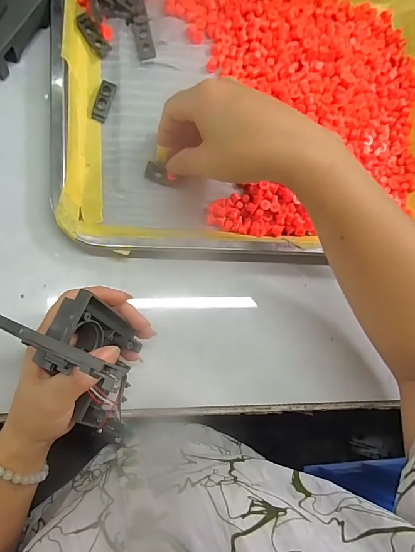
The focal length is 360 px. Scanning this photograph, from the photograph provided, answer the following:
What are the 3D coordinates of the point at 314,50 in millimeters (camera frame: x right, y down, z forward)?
(85, -187, 391)

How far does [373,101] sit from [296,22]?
0.100 metres

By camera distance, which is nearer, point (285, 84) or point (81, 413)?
point (81, 413)

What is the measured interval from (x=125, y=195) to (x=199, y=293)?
108 mm

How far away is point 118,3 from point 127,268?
223mm

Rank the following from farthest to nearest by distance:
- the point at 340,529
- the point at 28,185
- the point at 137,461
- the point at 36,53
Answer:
the point at 36,53 → the point at 28,185 → the point at 137,461 → the point at 340,529

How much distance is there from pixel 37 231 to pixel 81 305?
0.119 metres

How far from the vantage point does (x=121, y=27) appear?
36.3 centimetres

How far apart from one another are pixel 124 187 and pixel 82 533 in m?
0.275

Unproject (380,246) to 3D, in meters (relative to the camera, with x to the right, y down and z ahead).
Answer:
(0.108, -0.012, 0.265)

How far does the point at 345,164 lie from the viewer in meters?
0.263

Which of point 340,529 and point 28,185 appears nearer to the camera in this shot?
point 340,529

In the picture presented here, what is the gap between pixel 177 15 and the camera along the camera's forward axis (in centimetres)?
37.8

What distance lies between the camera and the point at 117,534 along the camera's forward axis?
0.187 metres

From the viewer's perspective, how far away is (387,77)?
0.417 meters

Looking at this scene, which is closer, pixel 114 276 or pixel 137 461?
pixel 137 461

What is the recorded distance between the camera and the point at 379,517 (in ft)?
0.663

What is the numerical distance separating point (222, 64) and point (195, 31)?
36 mm

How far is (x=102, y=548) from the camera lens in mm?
176

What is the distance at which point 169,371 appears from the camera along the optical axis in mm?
310

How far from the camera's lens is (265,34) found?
0.385 metres

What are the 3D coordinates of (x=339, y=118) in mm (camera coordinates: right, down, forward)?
(107, -126, 374)

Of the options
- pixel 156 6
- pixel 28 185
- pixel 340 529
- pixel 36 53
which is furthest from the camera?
pixel 156 6
